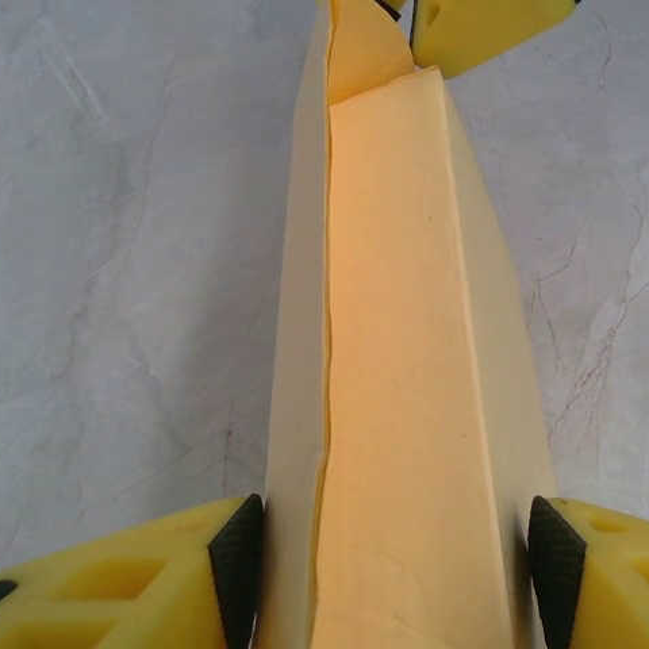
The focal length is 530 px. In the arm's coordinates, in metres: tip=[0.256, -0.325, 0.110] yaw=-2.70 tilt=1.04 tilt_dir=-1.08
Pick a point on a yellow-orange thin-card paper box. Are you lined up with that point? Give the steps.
Yellow-orange thin-card paper box: pixel (409, 456)
Where the gripper would land, going straight down: (398, 527)
Error right in the image: about 0.003 m
Error up in the image: about 0.007 m
Image right, in the arm's axes = (cos(yaw), sin(yaw)) = (cos(-2.70), sin(-2.70)) = (-0.904, -0.427)
Image up, in the arm's axes = (-sin(yaw), cos(yaw)) = (0.427, -0.904)
Move = error right * image right + error up * image up = 0.003 * (-0.904, -0.427) + 0.007 * (0.427, -0.904) = (0.000, -0.008) m
Target = tip + move = (0.256, -0.325) + (0.000, -0.008) = (0.256, -0.333) m
Length of the move = sqrt(0.000^2 + (-0.008)^2) = 0.008 m
Lined up (within 0.02 m)? 0.008 < 0.02, so yes
